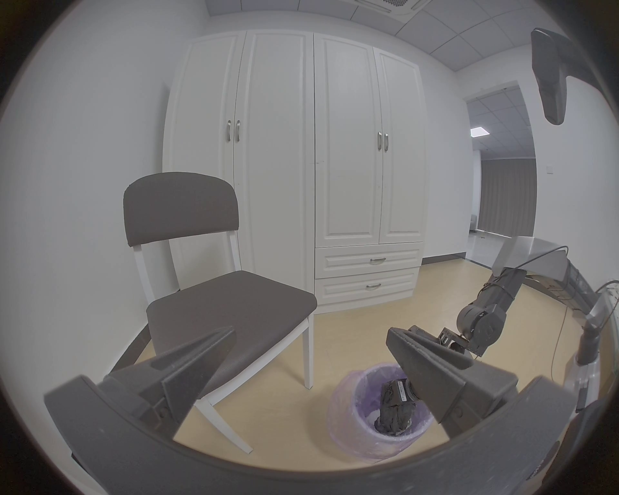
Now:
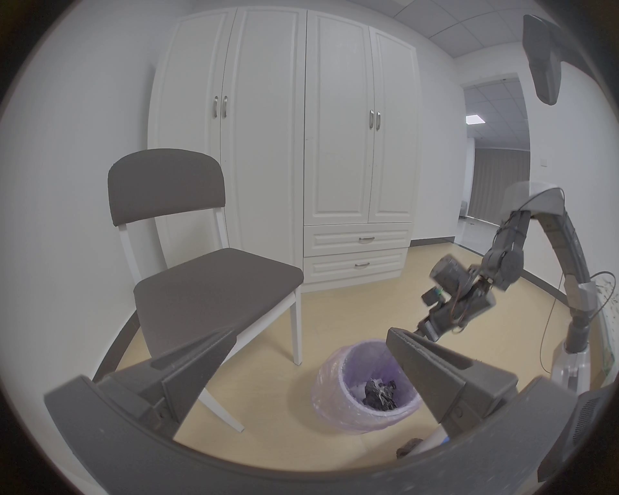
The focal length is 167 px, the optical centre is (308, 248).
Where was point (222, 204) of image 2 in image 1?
[236, 227]
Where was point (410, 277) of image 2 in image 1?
[423, 296]
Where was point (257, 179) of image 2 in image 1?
[269, 202]
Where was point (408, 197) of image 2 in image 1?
[418, 217]
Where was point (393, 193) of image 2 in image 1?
[403, 213]
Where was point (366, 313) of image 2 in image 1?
[378, 335]
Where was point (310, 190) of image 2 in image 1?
[321, 213]
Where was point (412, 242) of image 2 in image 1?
[423, 260]
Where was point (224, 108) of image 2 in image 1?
[237, 132]
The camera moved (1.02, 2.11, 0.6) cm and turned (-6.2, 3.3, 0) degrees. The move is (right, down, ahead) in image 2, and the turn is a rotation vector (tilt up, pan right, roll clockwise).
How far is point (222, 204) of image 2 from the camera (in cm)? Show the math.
Match in image 1: (236, 227)
Lens distortion: too large to triangulate
Estimated depth ≈ 57.8 cm
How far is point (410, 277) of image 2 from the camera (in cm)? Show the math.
Match in image 1: (423, 296)
Lens distortion: too large to triangulate
Estimated depth ≈ 122.3 cm
